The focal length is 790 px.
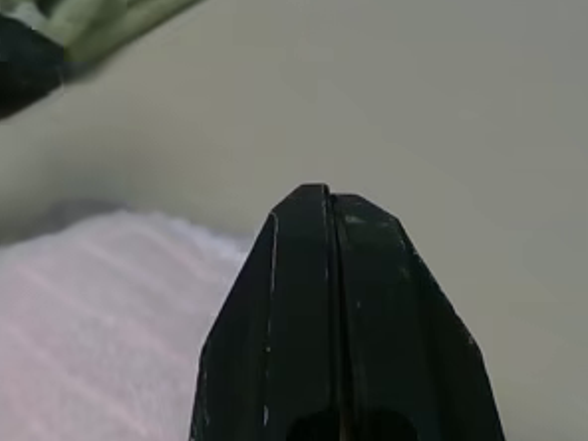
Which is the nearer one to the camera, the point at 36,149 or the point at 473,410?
the point at 473,410

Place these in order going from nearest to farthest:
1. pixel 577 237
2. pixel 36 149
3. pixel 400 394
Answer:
1. pixel 400 394
2. pixel 577 237
3. pixel 36 149

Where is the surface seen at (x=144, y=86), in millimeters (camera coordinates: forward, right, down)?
(357, -70, -62)

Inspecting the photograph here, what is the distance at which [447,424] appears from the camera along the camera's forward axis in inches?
3.16

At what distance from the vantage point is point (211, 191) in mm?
282

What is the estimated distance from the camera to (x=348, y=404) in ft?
0.276

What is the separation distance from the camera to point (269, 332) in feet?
0.298

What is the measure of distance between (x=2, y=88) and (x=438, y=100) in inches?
6.70

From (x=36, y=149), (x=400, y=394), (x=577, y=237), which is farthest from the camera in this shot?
(x=36, y=149)

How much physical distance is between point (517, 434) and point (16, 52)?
15.4 cm

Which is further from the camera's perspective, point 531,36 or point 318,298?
point 531,36

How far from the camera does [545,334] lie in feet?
0.684

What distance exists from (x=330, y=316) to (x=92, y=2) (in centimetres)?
33.1

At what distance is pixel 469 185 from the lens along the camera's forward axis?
261 millimetres

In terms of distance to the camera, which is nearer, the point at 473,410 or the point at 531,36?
the point at 473,410

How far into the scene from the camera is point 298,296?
0.316 ft

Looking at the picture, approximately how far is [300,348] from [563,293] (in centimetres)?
14.9

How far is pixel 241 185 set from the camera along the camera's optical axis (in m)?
0.281

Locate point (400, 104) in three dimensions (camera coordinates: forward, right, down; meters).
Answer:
(0.307, 0.042, -0.046)

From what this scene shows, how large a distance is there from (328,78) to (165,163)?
0.081 m

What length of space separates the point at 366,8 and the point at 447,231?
0.568 feet

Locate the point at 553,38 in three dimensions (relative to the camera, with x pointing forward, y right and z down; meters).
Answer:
(0.329, 0.109, -0.076)

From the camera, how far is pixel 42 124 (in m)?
0.346
